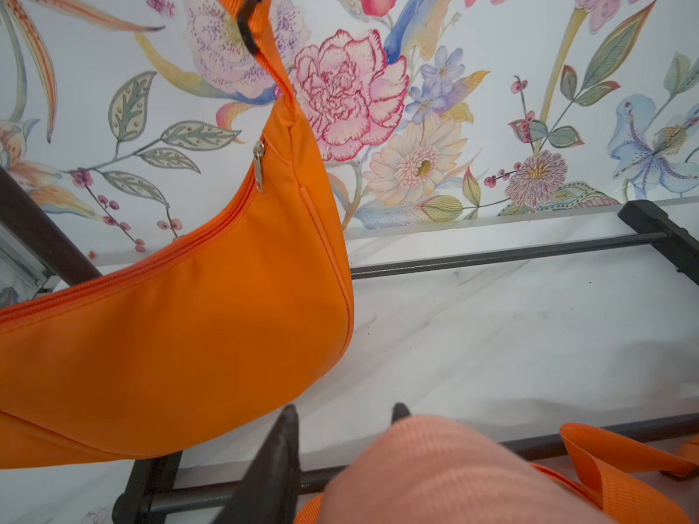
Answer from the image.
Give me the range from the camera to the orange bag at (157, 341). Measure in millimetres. About 196 mm
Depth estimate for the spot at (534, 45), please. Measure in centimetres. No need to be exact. About 32 cm
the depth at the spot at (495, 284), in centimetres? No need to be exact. About 34 cm
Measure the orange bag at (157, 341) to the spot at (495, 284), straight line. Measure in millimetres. About 333 mm
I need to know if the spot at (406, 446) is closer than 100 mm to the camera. Yes
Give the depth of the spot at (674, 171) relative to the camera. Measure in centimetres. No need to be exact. About 46 cm
